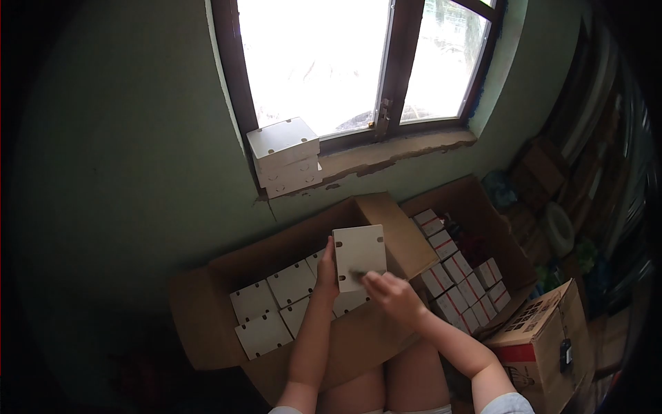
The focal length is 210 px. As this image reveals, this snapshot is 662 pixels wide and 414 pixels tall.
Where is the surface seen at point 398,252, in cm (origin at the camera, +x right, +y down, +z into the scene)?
(15.8, 10.8, 52.8)

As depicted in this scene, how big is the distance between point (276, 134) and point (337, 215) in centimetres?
29.1

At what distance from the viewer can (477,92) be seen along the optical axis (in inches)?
22.44

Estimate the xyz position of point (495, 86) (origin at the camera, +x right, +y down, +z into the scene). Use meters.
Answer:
(0.573, -0.449, 0.506)

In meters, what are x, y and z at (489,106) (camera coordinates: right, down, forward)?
(0.573, -0.390, 0.576)

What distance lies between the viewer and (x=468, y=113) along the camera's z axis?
0.649m

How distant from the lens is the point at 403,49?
1.261 ft

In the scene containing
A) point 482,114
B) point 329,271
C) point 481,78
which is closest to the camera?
point 329,271

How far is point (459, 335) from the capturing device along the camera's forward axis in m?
0.312

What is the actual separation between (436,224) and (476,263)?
0.331m

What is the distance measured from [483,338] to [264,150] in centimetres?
85.5

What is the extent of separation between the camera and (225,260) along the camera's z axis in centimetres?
50.7

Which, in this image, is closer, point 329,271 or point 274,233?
point 329,271

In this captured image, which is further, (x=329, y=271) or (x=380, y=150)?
(x=380, y=150)

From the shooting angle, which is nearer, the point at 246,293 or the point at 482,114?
the point at 246,293

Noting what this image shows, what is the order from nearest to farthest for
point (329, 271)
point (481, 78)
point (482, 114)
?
1. point (329, 271)
2. point (481, 78)
3. point (482, 114)

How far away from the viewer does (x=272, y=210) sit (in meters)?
0.518

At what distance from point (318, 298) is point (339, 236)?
0.454 feet

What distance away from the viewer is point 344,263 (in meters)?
0.424

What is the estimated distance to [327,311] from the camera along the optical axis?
1.367ft

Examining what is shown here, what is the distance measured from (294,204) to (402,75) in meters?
0.443

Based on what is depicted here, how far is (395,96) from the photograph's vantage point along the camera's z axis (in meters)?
0.513

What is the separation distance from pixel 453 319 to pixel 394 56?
896mm
